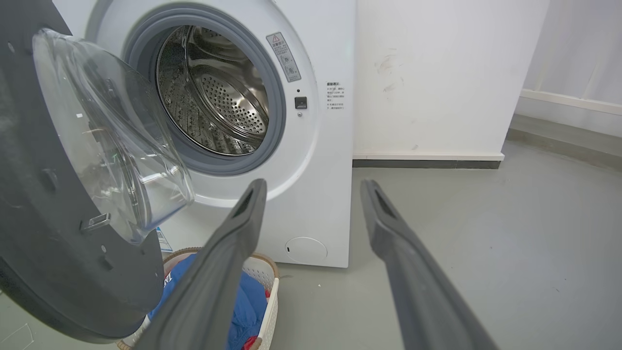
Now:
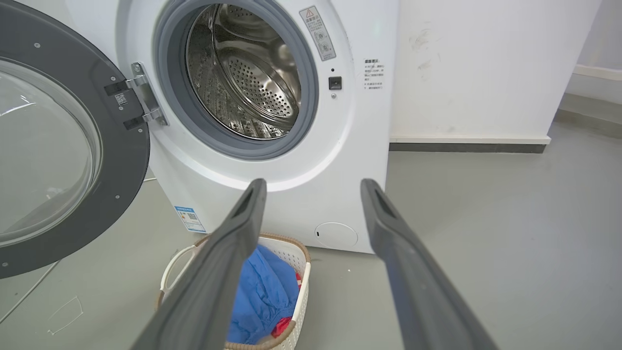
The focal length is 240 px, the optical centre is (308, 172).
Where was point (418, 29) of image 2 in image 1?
[382, 56]
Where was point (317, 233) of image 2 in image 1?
[287, 248]
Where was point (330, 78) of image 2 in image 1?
[296, 98]
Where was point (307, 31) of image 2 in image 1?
[274, 55]
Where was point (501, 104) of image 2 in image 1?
[459, 124]
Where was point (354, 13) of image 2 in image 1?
[317, 40]
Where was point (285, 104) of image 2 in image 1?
[257, 121]
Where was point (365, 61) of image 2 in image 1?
[327, 84]
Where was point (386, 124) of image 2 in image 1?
[349, 142]
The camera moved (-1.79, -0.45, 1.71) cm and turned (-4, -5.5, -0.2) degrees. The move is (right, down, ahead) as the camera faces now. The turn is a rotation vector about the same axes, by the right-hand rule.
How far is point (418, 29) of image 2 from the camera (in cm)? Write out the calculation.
Same point in image 1: (382, 56)
Lens distortion: small
Without the rotation = (382, 56) rotated by (4, 5.5, 0.2) degrees = (412, 30)
Shift in x = 412 - 418 = -6 px, too small to triangulate
Estimated depth ≈ 83.5 cm
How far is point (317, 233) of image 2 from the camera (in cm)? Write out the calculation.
Same point in image 1: (287, 248)
Lens distortion: small
Without the rotation = (287, 248) rotated by (4, 5.5, 0.2) degrees = (310, 230)
Shift in x = 310 - 317 = -7 px, too small to triangulate
Estimated depth ≈ 65.5 cm
